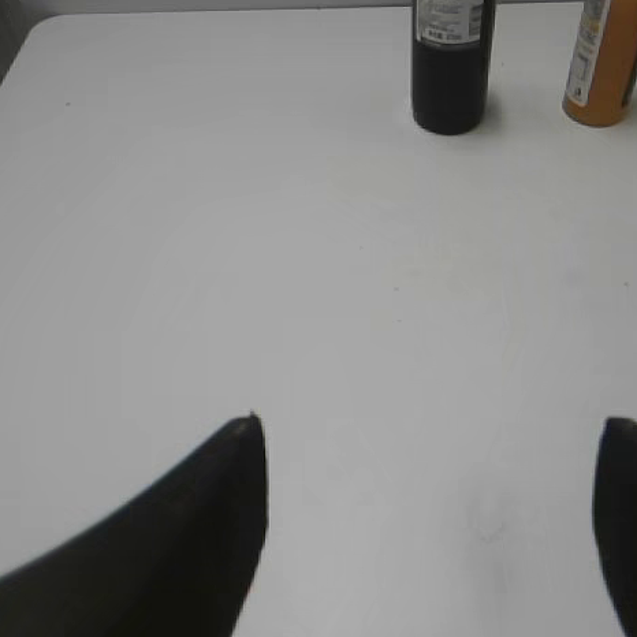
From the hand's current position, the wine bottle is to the right.
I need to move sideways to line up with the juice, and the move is 133 millimeters right.
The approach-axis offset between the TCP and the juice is 407 millimeters.
